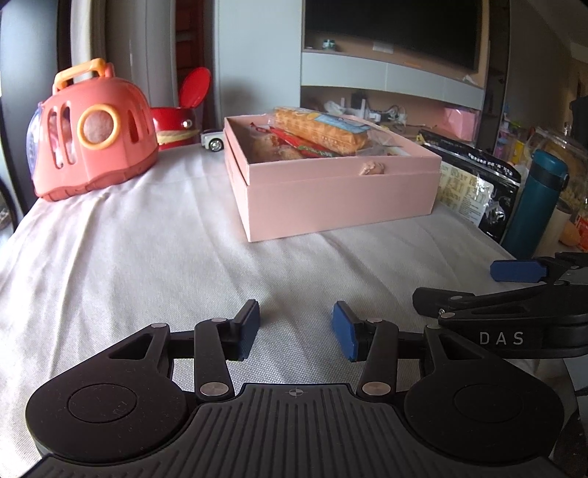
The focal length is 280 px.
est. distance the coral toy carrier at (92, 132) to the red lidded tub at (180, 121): 692 millimeters.
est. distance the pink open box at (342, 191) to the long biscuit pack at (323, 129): 71 millimeters.
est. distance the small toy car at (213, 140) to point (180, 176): 117 millimeters.
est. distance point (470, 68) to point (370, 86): 1150 millimeters.
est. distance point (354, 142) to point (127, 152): 279 millimeters.
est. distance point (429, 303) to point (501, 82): 2863 millimeters.
